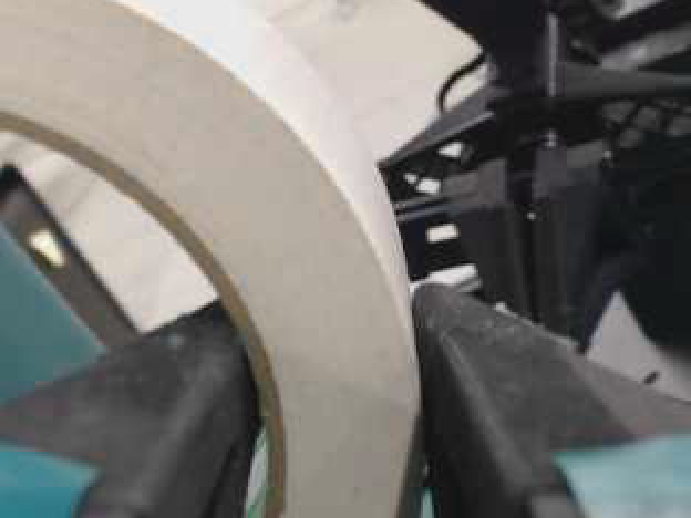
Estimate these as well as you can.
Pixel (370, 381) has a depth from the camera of 0.133 m.
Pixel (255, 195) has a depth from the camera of 0.127 m.
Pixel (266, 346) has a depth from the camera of 0.130 m.
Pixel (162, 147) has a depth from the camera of 0.126 m.
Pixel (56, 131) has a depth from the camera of 0.125 m.
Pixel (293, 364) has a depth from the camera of 0.131 m.
